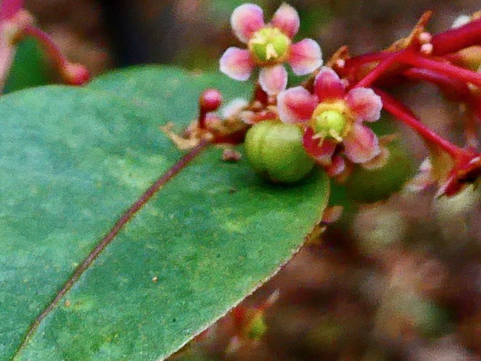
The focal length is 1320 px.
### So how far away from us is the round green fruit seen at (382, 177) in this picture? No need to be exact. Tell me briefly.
Approximately 141 mm.

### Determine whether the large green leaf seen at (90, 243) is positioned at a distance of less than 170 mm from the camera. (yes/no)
yes

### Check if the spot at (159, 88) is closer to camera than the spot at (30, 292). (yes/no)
no

